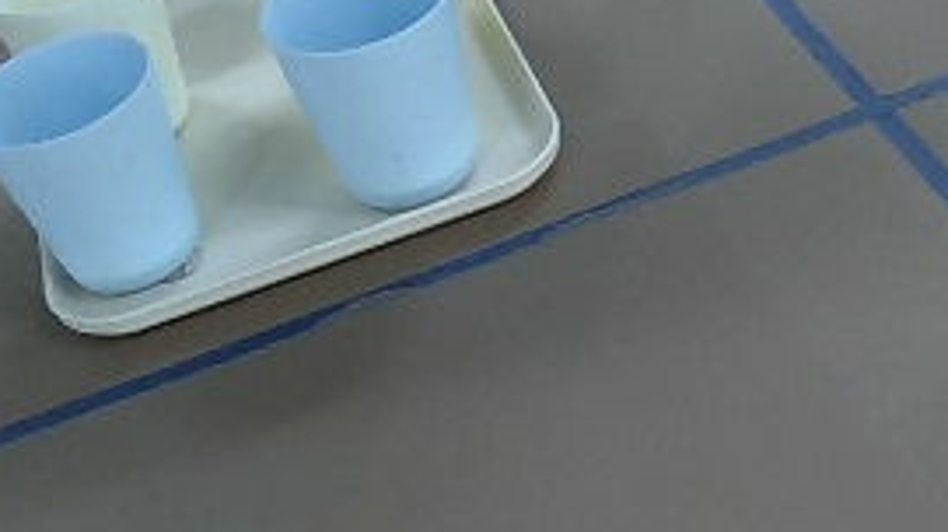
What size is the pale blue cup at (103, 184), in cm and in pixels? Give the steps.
Physical size ≈ 10.2 cm
Opposite edges: (36, 49), (151, 281)
Size in the image = √((151 − 36)² + (281 − 49)²) = 259 px
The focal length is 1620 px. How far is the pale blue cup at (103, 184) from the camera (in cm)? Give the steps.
Depth = focal length × physical size ÷ size in the image = 1620 × 10.2 ÷ 259 = 63.8 cm
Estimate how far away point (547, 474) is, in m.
0.54
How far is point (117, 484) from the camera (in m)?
0.59
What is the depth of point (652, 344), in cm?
57.7
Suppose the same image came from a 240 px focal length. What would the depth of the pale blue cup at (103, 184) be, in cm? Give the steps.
Depth = focal length × physical size ÷ size in the image = 240 × 10.2 ÷ 259 = 9.5 cm
